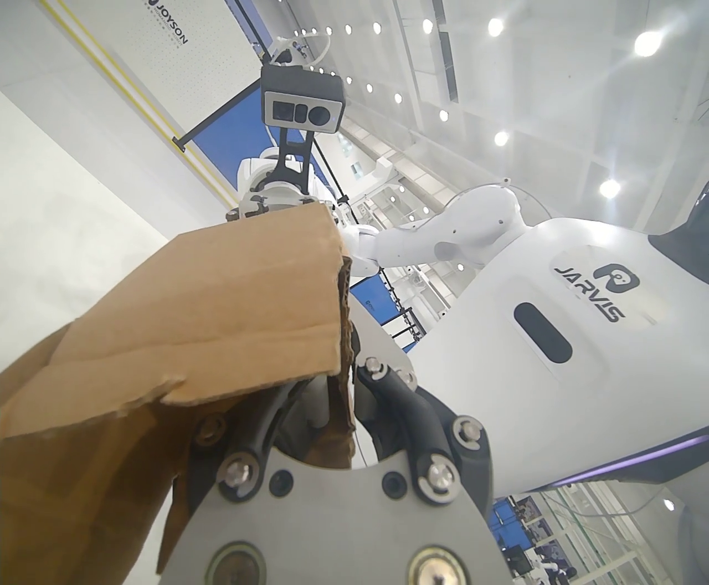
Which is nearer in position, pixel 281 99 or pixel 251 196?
pixel 281 99

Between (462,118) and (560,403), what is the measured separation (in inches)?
240.12

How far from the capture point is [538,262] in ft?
0.90

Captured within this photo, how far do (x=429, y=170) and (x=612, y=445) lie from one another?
696.3cm

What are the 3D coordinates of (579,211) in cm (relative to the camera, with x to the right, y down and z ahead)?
(389.0, -137.8, 405.8)

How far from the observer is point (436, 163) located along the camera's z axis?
5881 mm

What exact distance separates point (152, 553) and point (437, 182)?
22.927 ft

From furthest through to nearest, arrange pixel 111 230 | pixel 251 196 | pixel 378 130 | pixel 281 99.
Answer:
pixel 378 130
pixel 111 230
pixel 251 196
pixel 281 99

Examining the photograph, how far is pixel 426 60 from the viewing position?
4.54 metres

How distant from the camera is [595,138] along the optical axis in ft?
10.78

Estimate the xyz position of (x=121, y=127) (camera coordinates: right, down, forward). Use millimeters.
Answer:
(-1528, -1196, 1742)

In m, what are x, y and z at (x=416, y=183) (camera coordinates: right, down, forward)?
(1.857, -2.724, 6.298)

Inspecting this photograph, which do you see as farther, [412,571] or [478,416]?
[478,416]

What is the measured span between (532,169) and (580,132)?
913mm

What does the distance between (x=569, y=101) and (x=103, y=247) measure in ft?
17.07

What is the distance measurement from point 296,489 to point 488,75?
18.988 feet

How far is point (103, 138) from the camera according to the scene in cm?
152.1

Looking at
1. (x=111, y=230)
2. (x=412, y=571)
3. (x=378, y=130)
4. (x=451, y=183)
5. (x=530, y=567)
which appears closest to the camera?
(x=412, y=571)

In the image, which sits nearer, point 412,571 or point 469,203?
point 412,571

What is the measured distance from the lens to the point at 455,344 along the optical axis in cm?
33.9

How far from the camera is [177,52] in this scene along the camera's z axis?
192.2cm

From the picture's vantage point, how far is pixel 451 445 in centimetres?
6.7

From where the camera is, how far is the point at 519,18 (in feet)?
10.21
